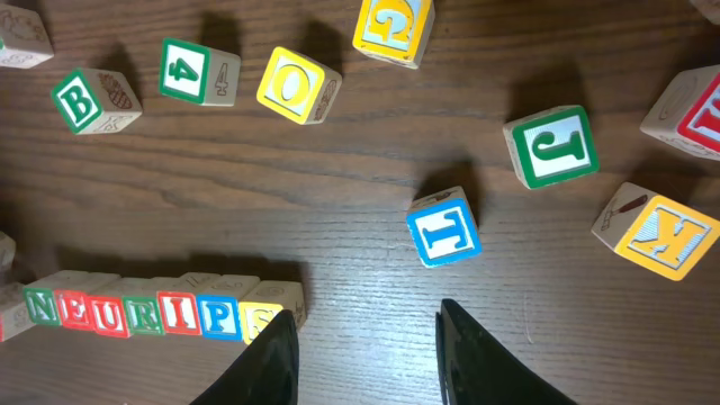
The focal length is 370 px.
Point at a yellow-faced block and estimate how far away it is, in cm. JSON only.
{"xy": [300, 83], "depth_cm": 18.1}
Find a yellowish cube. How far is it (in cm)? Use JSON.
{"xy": [656, 231], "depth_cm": 15.6}
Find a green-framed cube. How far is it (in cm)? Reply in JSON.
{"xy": [551, 145], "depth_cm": 15.9}
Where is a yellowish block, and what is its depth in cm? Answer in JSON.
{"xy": [276, 296], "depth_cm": 22.2}
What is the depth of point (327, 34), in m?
0.201
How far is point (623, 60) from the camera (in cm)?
17.0
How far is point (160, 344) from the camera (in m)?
0.288
